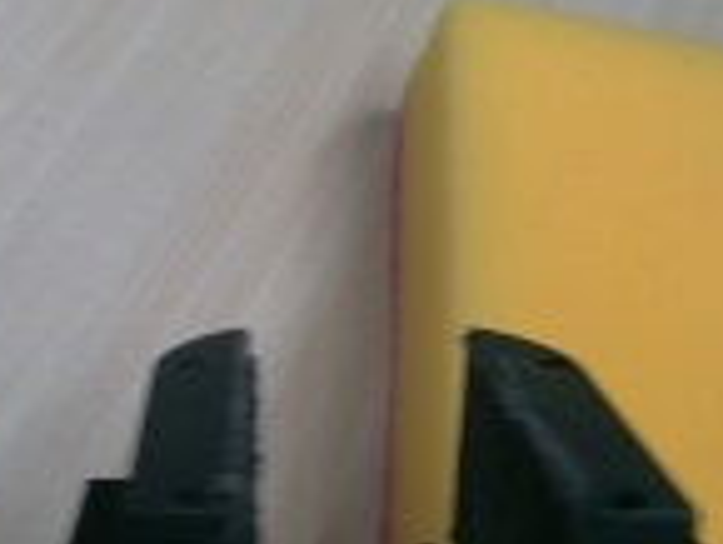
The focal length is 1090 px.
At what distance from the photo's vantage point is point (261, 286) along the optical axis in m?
0.17

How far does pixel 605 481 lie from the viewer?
7.7 cm

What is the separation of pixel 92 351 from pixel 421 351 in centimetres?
4.7

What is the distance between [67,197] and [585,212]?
0.08 m

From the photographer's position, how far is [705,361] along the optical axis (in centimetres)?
14.5

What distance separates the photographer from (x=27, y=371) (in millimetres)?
148

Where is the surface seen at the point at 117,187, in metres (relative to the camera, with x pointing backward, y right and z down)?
(-0.169, -0.039, -0.013)

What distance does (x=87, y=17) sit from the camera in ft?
0.61

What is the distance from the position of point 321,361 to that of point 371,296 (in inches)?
0.59

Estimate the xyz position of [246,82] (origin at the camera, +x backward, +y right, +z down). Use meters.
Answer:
(-0.188, -0.020, -0.032)

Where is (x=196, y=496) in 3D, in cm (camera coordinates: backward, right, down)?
(-7.5, -1.2, 1.6)

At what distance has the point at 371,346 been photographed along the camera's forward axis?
0.17 m

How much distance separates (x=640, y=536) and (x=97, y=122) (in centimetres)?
12.5

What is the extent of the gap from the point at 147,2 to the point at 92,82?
2.1cm

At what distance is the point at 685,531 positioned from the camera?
7.4 cm

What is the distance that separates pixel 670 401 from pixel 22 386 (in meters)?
0.09

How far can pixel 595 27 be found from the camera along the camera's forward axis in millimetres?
173

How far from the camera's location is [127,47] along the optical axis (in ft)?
0.61
